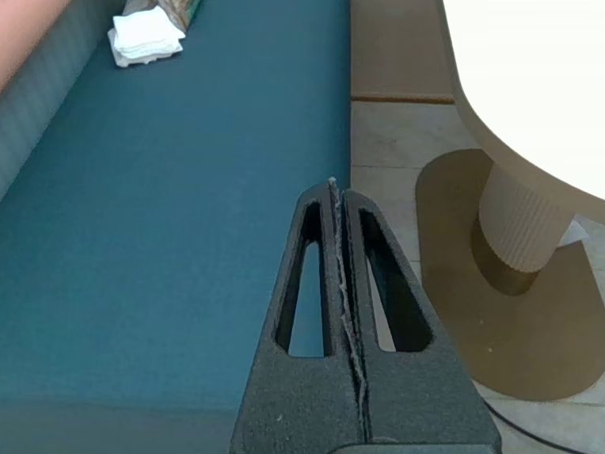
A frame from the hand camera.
farther from camera (the surface at (55,420) vs the bench seat at (135,232))	the bench seat at (135,232)
depth of the surface at (498,3)	0.506 meters
line length the surface at (12,122) to the bench seat at (135,232)	0.273 meters
closer to viewer the surface at (460,245) vs the surface at (12,122)	the surface at (12,122)
